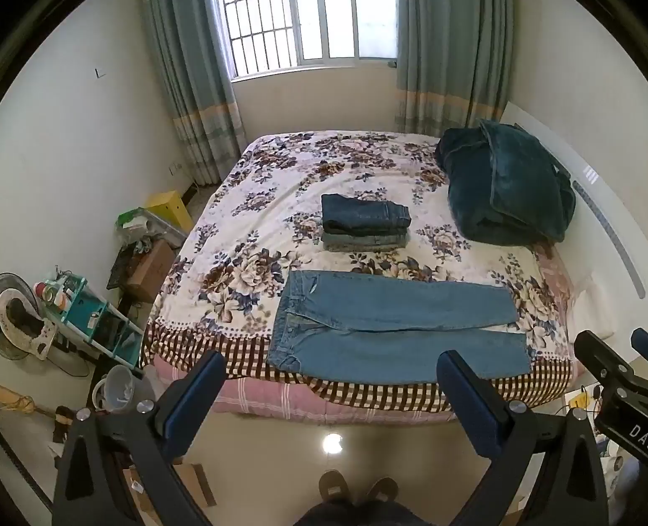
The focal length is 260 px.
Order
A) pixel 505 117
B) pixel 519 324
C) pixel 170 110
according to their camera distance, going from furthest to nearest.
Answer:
pixel 170 110
pixel 505 117
pixel 519 324

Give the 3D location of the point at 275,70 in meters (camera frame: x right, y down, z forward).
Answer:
(-0.394, -1.555, 1.600)

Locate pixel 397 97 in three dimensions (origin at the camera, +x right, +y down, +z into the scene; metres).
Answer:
(0.537, -1.241, 1.553)

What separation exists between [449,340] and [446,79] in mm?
1752

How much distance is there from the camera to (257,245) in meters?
1.00

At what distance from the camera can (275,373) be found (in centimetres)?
67.0

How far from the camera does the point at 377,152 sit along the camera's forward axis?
4.647 ft

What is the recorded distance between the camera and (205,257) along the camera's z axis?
0.99m

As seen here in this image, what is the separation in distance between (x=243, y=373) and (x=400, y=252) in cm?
69.8

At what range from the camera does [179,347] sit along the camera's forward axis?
733mm

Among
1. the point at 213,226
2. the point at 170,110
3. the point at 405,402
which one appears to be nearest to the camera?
the point at 405,402

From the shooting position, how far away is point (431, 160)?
4.421 ft

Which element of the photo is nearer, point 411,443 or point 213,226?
point 411,443

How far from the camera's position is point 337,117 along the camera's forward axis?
1784 millimetres

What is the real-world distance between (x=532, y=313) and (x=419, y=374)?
0.54m

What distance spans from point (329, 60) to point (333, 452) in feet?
8.12

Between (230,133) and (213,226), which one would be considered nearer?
(213,226)

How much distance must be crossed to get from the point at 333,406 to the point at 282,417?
0.19 m

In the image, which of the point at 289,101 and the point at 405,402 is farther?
the point at 289,101

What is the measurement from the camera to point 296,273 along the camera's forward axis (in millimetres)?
899

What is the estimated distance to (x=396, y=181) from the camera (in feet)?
4.04

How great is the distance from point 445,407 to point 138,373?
147.5 centimetres

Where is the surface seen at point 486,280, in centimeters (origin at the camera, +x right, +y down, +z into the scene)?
(62.2, 6.0, 83.2)
